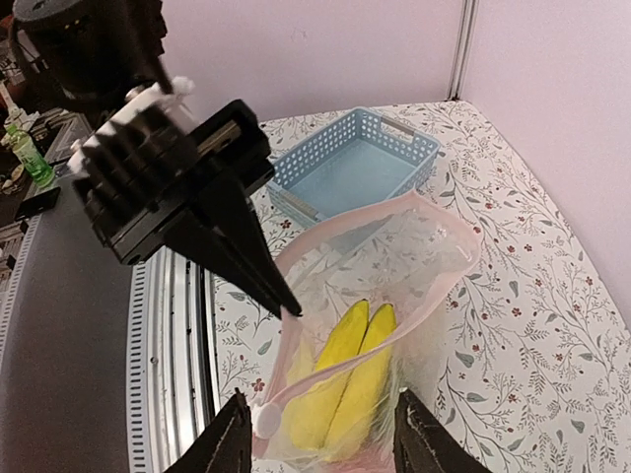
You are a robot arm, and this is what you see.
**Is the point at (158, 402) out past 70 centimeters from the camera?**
No

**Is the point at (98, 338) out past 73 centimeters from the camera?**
No

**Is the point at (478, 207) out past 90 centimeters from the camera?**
No

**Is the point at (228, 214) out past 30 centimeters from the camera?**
No

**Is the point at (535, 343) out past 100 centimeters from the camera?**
No

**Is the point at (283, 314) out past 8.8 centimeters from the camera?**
Yes

